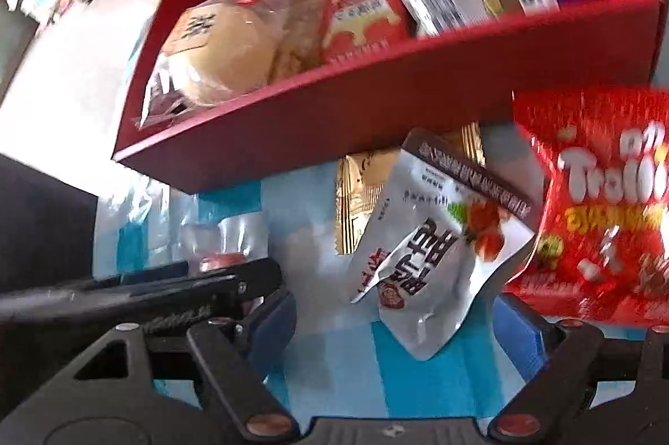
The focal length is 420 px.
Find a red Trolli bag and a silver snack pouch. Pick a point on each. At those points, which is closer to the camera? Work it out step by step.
Red Trolli bag: at (605, 261), depth ≈ 13.3 cm
Silver snack pouch: at (444, 223), depth ≈ 16.1 cm
Comparison: 13.3 < 16.1
Closer to the camera: red Trolli bag
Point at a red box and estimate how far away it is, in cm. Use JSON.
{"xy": [460, 77], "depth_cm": 15.2}
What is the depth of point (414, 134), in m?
0.17
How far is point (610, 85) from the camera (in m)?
0.15
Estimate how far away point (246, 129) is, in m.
0.18
